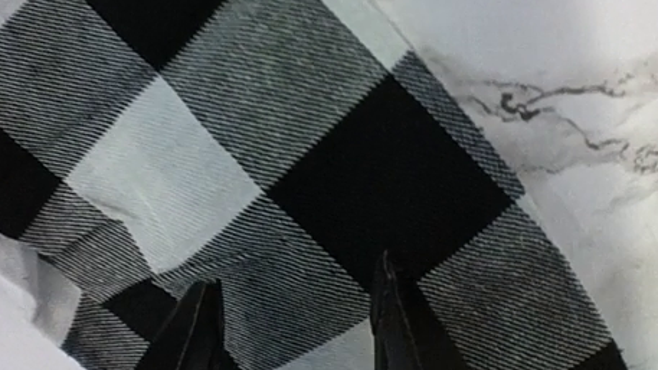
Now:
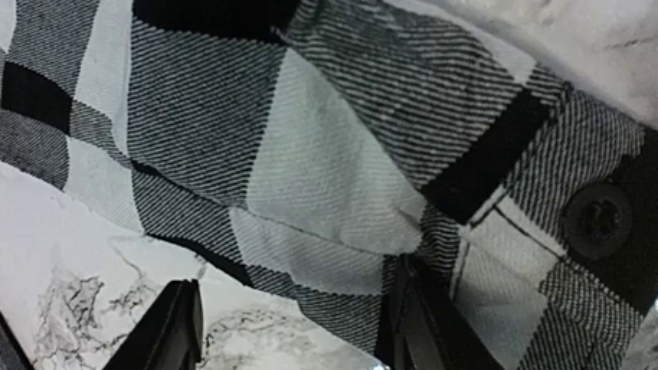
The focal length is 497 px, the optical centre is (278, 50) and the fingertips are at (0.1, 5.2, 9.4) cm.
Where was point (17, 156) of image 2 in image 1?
[105, 368]
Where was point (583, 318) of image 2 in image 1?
out of view
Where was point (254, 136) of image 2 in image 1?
out of view
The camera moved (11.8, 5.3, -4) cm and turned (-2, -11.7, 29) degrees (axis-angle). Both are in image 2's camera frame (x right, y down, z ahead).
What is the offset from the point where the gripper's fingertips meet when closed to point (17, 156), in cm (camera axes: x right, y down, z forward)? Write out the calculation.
Same point in image 1: (105, 368)
Lens distortion: too large to triangulate
Estimated depth: about 16.2 cm
Right of the camera: about -9.5 cm
Down from the camera: about 3.9 cm
From the fingertips = (right, down, depth) - fingertips = (-9.5, 3.9, 16.2) - (0.1, 5.2, 9.4) = (-9.6, -1.3, 6.8) cm
Between the fingers? no
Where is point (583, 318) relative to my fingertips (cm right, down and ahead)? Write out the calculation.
Same point in image 1: out of view, so can't triangulate
Estimated depth: about 7.8 cm
Right of the camera: about 6.2 cm
Down from the camera: about 5.5 cm
From the fingertips = (right, down, depth) - fingertips = (6.2, 5.5, 7.8) - (0.1, 5.2, 9.4) = (6.1, 0.3, -1.6) cm
Between the fingers? no
